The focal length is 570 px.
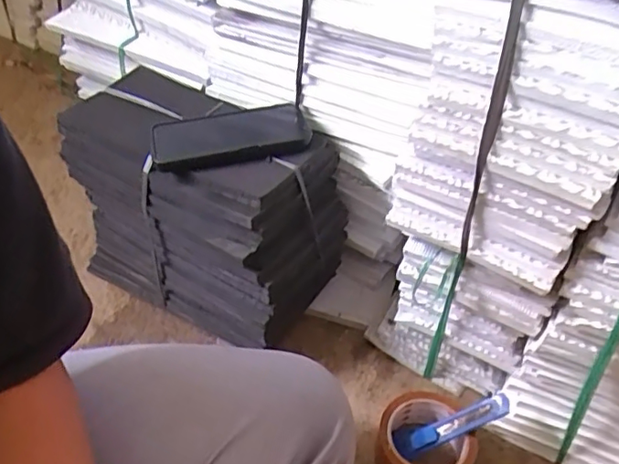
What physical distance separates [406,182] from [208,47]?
0.306 meters

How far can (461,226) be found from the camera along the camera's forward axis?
493mm

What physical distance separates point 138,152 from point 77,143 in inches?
3.17

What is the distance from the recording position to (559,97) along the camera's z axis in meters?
0.392

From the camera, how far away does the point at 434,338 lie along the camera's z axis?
2.047 ft

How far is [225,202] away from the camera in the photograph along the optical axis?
54.9 centimetres

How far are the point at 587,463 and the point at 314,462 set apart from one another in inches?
12.61

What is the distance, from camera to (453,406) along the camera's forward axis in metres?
0.595

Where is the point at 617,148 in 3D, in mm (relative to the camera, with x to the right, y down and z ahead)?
(212, -58, 390)

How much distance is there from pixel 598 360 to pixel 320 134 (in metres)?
0.352

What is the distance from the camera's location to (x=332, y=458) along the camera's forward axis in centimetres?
45.7

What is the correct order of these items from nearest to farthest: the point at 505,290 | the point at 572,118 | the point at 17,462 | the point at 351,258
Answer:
the point at 17,462
the point at 572,118
the point at 505,290
the point at 351,258

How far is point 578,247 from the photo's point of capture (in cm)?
44.6

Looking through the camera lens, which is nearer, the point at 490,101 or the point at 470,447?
the point at 490,101

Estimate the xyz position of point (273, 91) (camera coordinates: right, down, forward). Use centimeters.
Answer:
(-3.9, -15.4, 62.3)

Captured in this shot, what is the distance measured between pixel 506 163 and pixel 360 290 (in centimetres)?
34.7

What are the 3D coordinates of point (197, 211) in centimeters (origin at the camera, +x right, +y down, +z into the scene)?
(-11.1, -2.0, 56.5)

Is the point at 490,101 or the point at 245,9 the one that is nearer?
the point at 490,101

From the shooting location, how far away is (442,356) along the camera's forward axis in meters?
0.638

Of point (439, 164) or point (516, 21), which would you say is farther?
point (439, 164)

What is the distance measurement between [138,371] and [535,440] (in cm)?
41.3

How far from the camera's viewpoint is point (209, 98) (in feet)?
2.207

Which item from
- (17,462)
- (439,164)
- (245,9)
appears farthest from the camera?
(245,9)
